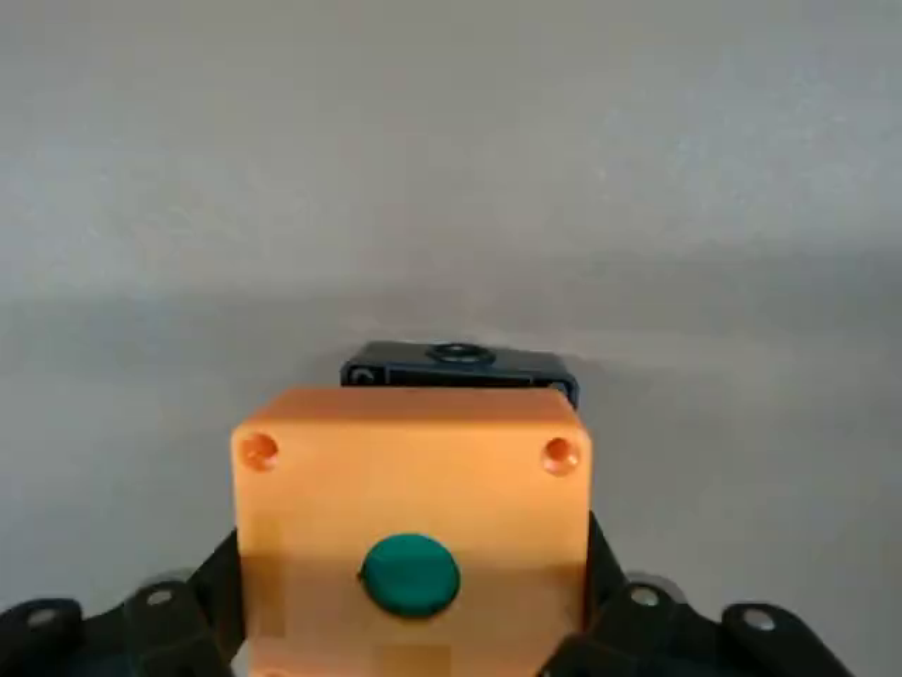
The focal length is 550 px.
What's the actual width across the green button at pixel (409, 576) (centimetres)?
about 2.0 cm
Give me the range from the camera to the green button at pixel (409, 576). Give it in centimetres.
about 11.7 cm
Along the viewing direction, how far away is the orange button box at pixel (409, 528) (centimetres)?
about 11.5 cm
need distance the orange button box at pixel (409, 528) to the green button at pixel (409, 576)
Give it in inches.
about 0.4 in
